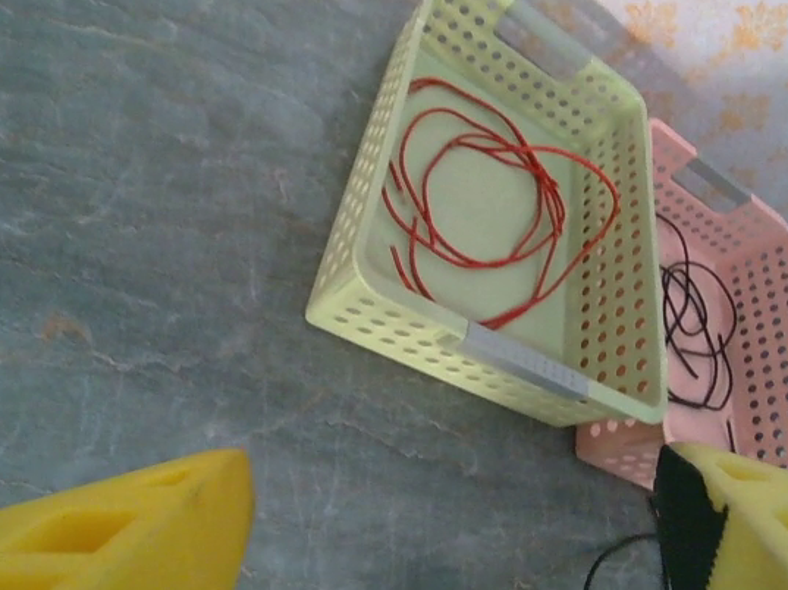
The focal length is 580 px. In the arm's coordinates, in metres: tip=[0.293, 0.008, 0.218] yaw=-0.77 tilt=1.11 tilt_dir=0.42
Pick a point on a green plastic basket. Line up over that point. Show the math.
Green plastic basket: at (483, 27)
Going straight down, the gripper lands at: (156, 548)
Error right in the image ~ 0.139 m
Error up in the image ~ 0.367 m
Image right, in the arm's axes = (cos(yaw), sin(yaw)) = (cos(-0.77), sin(-0.77)) = (0.718, -0.696)
Image up, in the arm's axes = (-sin(yaw), cos(yaw)) = (0.696, 0.718)
Move = error right * image right + error up * image up = 0.139 * (0.718, -0.696) + 0.367 * (0.696, 0.718) = (0.355, 0.167) m
New position = tip + move = (0.293, 0.008) + (0.355, 0.167) = (0.648, 0.175) m
Distance to move = sqrt(0.355**2 + 0.167**2) = 0.392 m
Lined up already (within 0.02 m)? 0.392 >= 0.02, so no
